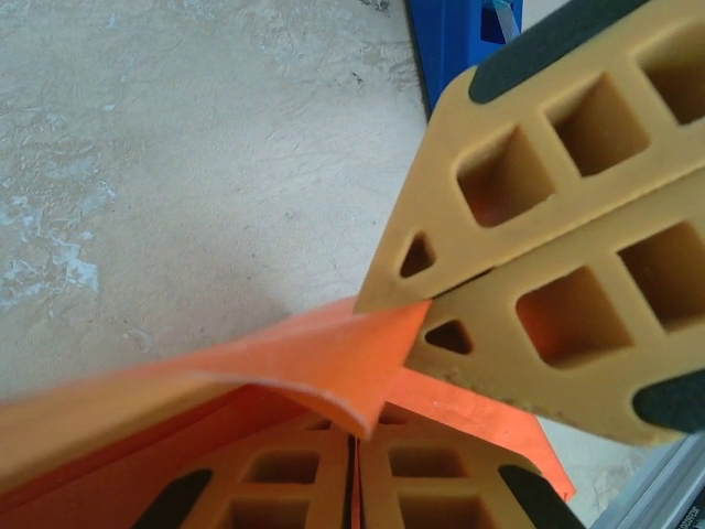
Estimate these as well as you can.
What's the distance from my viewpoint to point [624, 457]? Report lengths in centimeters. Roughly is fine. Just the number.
35
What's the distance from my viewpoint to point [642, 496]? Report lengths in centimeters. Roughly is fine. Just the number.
36
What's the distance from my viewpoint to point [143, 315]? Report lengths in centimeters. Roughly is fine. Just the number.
22
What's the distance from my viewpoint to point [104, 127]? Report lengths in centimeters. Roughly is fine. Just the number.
23
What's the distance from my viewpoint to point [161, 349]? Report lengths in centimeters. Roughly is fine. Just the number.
22
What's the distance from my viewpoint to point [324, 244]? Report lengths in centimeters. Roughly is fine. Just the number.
27
